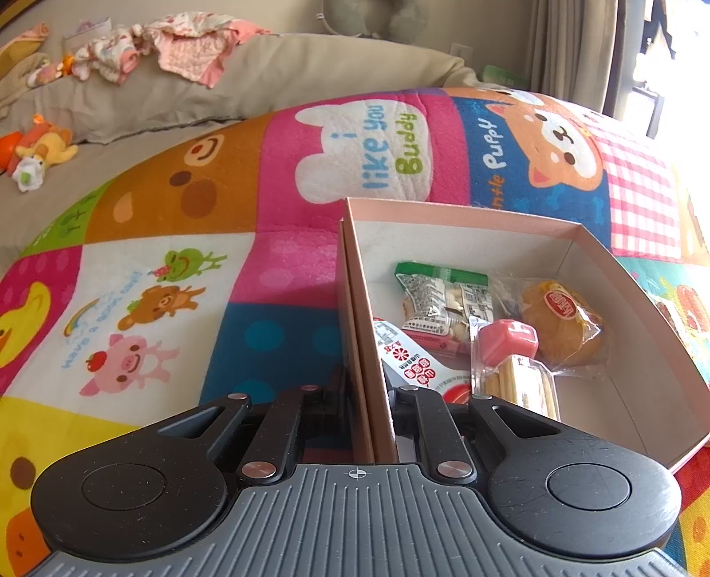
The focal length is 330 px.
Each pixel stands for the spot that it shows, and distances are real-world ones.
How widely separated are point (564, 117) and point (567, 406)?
0.375 meters

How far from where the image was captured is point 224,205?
280mm

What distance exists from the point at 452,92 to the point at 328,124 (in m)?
0.179

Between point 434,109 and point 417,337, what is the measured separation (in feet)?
0.852

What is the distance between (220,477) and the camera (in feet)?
0.178

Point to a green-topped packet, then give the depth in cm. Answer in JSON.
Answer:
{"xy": [437, 298], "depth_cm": 20.6}

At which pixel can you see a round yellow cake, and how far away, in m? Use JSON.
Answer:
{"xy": [562, 320], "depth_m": 0.185}

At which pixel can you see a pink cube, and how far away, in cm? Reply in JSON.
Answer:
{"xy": [504, 342], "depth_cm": 16.8}

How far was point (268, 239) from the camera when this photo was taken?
27.9cm

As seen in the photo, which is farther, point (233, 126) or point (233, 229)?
point (233, 126)

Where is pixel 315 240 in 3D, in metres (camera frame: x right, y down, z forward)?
(-0.035, -0.046, 0.280)

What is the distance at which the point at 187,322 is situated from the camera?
0.200 metres

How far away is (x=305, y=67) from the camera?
29.40 inches

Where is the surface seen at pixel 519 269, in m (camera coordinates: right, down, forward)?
(0.130, -0.020, 0.240)

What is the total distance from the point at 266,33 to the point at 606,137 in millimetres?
903

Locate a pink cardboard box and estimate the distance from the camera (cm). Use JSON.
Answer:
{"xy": [471, 218], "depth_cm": 21.4}

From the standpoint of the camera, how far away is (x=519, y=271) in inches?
9.51

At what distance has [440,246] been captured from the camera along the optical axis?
225 mm

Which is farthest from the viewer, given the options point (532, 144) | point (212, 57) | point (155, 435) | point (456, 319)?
point (212, 57)

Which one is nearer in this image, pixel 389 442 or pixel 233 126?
pixel 389 442

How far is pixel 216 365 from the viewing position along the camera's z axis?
6.92 inches
